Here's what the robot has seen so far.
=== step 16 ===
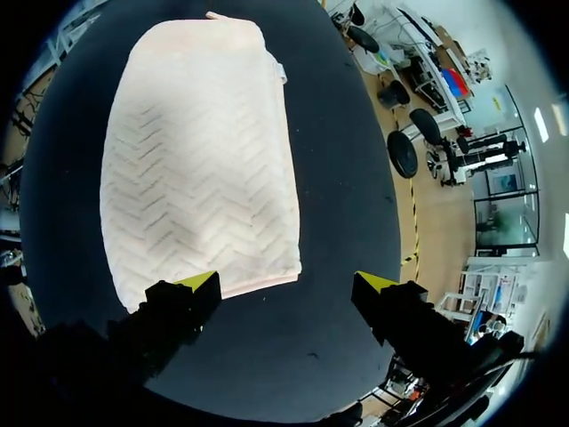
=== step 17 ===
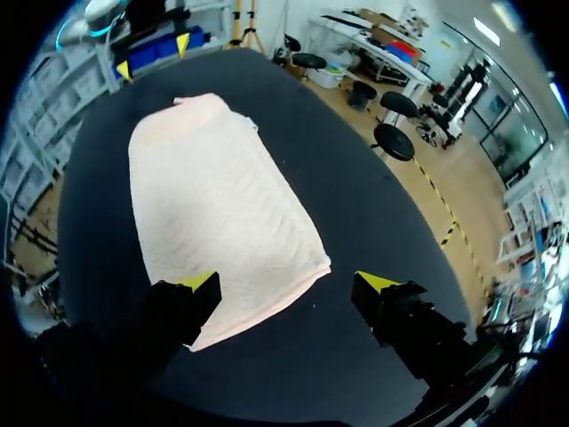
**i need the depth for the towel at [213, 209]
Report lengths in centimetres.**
22.8 centimeters

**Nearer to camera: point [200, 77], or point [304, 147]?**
point [304, 147]

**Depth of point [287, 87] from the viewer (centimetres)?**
39.4 centimeters

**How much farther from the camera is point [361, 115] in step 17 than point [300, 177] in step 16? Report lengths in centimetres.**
125.8 centimeters

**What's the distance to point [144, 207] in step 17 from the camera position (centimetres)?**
20.8 centimeters

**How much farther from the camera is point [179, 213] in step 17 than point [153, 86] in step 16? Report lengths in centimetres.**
7.7 centimeters

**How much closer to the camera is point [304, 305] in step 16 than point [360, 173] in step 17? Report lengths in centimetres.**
8.8 centimeters

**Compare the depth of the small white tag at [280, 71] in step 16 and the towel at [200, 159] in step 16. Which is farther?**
the small white tag

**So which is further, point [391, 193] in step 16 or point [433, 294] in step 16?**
point [433, 294] in step 16

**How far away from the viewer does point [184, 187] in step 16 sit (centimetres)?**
15.3 centimeters

